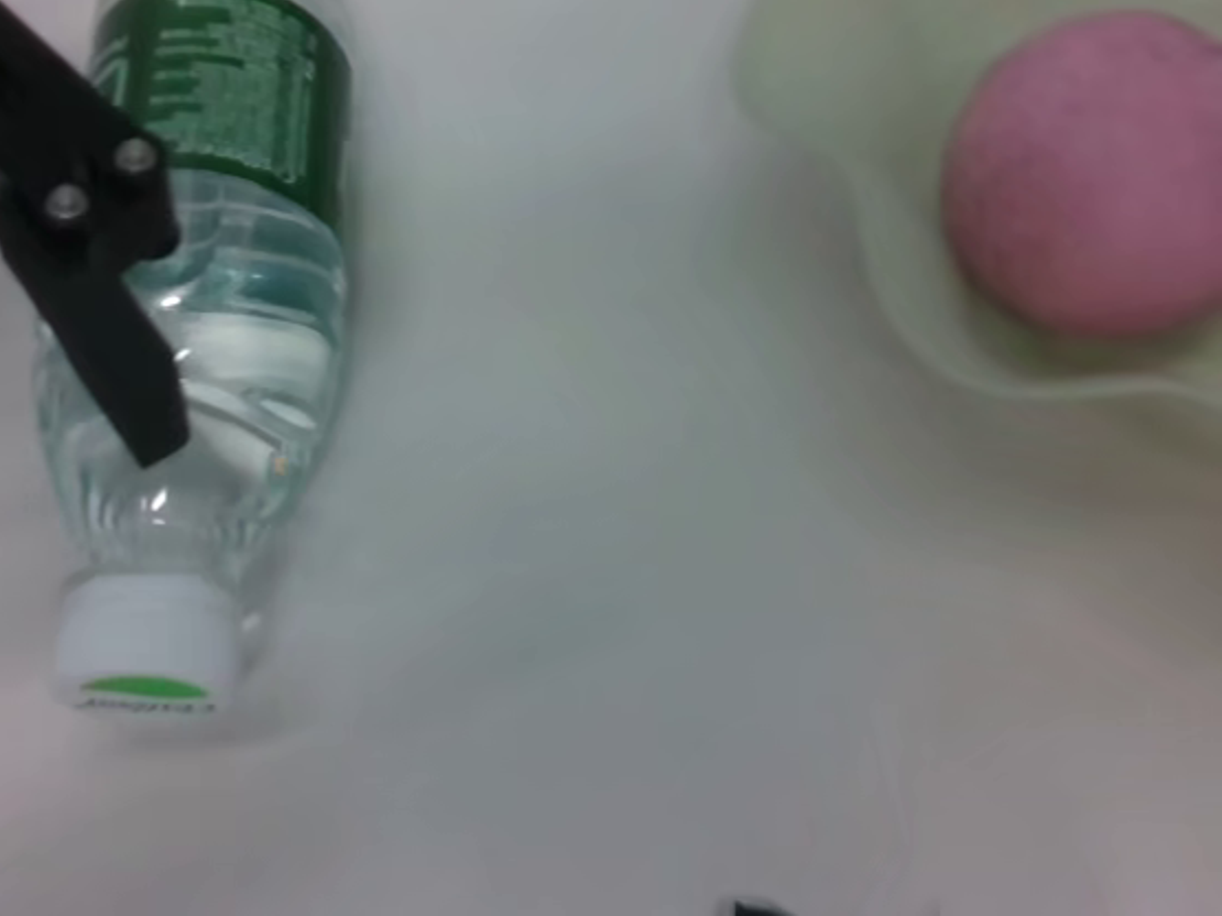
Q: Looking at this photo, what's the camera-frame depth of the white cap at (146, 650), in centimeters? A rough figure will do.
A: 22 centimeters
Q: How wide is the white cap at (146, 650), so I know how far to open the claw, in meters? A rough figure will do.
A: 0.03 meters
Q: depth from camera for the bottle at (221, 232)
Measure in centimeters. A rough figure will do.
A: 25 centimeters
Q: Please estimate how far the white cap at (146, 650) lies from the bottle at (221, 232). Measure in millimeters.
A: 80 millimeters
